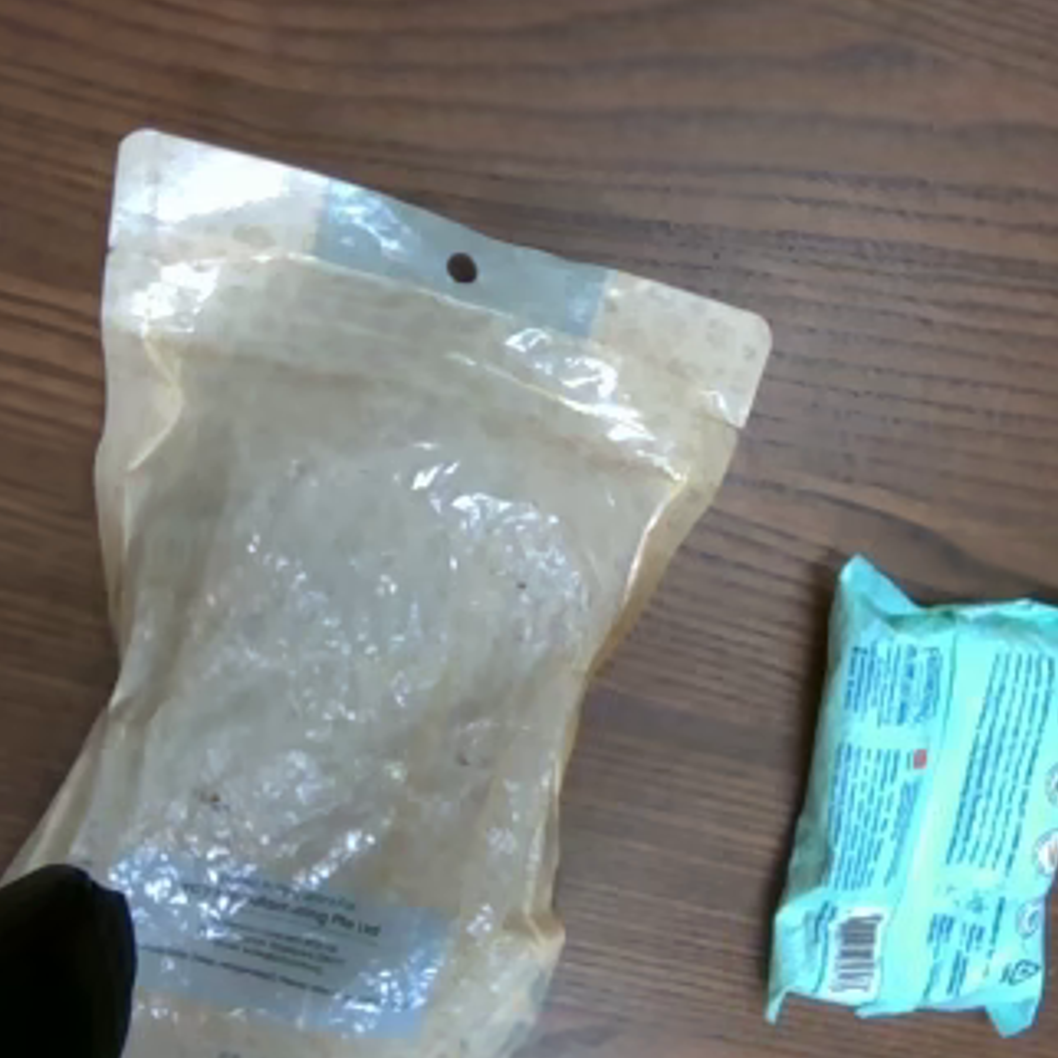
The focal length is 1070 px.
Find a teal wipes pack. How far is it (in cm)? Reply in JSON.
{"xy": [964, 681], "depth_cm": 27.5}
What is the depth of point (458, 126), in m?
0.275
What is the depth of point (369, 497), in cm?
24.5
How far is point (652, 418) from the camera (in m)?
0.265
